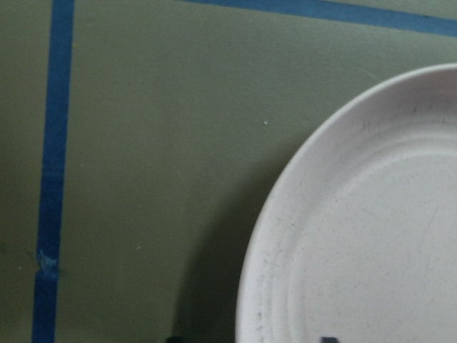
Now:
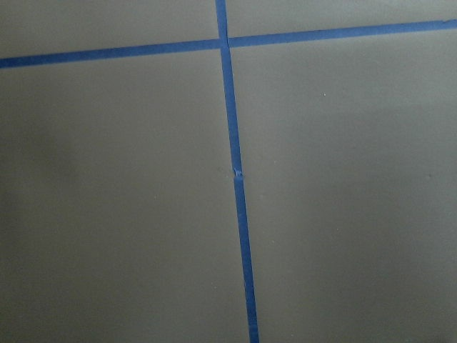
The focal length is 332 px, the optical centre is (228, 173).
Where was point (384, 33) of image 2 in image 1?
[392, 30]
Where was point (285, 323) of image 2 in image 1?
out of view
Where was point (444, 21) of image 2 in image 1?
out of view
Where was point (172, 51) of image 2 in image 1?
out of view
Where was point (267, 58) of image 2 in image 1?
[158, 27]
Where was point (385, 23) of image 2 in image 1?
[397, 11]
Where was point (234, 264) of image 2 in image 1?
out of view
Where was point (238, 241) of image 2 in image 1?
out of view
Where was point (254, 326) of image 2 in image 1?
out of view
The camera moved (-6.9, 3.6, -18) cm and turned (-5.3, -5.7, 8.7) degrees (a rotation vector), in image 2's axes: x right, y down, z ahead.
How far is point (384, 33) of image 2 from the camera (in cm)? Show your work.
Same point in image 1: (392, 30)
Lens distortion: small
Corrected for the turn = (392, 30) rotated by (5.3, 5.7, -8.7) degrees = (416, -46)
Parallax in y = -46 - 33 = -79 px
Pixels from centre = -46 - 173 = -219 px
Depth = (focal length × move down - pixels from centre × move ahead) / parallax = (332 × 3.6 - (-219) × (-18)) / (-79) = (1195.2 - 3942) / (-79) = -2746.8 / (-79) = 34.8 cm
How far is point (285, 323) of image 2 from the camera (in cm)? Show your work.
Same point in image 1: out of view, so can't triangulate
Depth by eye ≈ 35.7 cm
